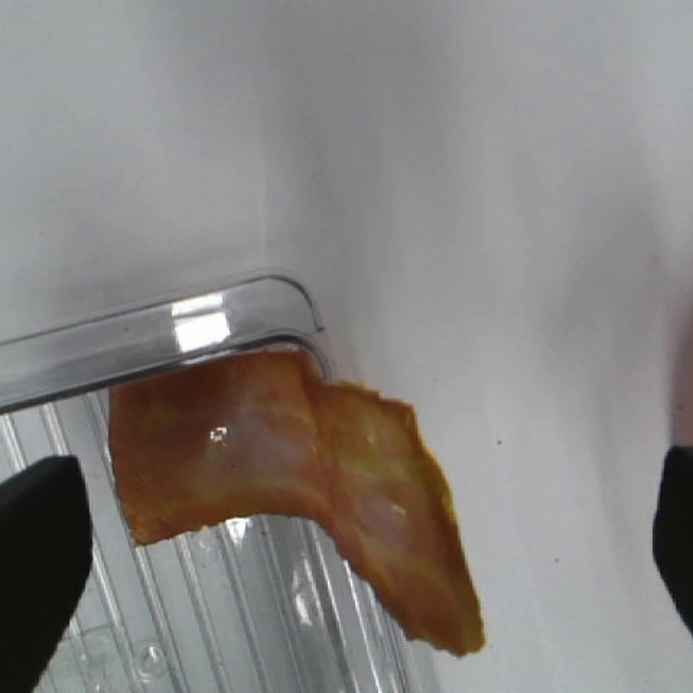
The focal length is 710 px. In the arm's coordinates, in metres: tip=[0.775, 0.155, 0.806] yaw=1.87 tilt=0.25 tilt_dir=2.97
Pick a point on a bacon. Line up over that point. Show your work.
Bacon: pixel (236, 436)
Spot straight below the gripper: (372, 502)
Gap right in the image ≈ -0.026 m
Gap up in the image ≈ -0.011 m, ignoring height (the point only appears above the landing spot because of the viewpoint)
Image right, in the arm's axes = (cos(yaw), sin(yaw)) = (cos(1.87), sin(1.87)) = (-0.295, 0.956)
Image up, in the arm's axes = (-sin(yaw), cos(yaw)) = (-0.956, -0.295)
Move = gap right * image right + gap up * image up = -0.026 * (-0.295, 0.956) + (-0.011) * (-0.956, -0.295) = (0.018, -0.022) m
Target = tip + move = (0.775, 0.155) + (0.018, -0.022) = (0.793, 0.133) m
Length of the move = sqrt(0.018^2 + (-0.022)^2) = 0.028 m
Lined up before moving (within 0.02 m)? 0.028 >= 0.02, so no
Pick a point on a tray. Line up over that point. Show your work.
Tray: pixel (238, 605)
Spot straight below the gripper: (372, 502)
Gap right in the image ≈ -0.026 m
Gap up in the image ≈ -0.060 m
Image right, in the arm's axes = (cos(yaw), sin(yaw)) = (cos(1.87), sin(1.87)) = (-0.295, 0.956)
Image up, in the arm's axes = (-sin(yaw), cos(yaw)) = (-0.956, -0.295)
Move = gap right * image right + gap up * image up = -0.026 * (-0.295, 0.956) + (-0.060) * (-0.956, -0.295) = (0.065, -0.007) m
Target = tip + move = (0.775, 0.155) + (0.065, -0.007) = (0.840, 0.148) m
Length of the move = sqrt(0.065^2 + (-0.007)^2) = 0.065 m
Lined up before moving (within 0.02 m)? 0.065 >= 0.02, so no
